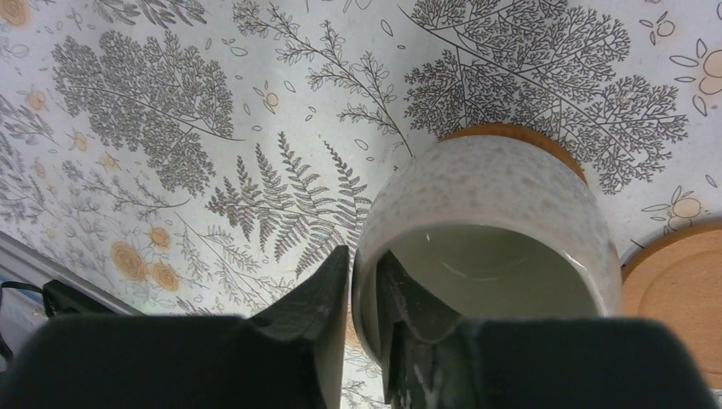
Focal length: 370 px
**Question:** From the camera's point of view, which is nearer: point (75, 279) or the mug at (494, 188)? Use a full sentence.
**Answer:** Weighing point (75, 279) against the mug at (494, 188) for camera distance, the nearer is the mug at (494, 188).

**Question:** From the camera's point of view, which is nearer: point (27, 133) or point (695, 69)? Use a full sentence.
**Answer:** Weighing point (27, 133) against point (695, 69) for camera distance, the nearer is point (695, 69).

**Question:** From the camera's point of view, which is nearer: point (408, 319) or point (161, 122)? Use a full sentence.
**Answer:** Weighing point (408, 319) against point (161, 122) for camera distance, the nearer is point (408, 319).

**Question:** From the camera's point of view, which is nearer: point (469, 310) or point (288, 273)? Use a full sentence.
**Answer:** Weighing point (469, 310) against point (288, 273) for camera distance, the nearer is point (469, 310).

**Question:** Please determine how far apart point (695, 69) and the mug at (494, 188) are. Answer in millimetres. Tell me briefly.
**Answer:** Straight-line distance, point (695, 69) to the mug at (494, 188): 110mm.

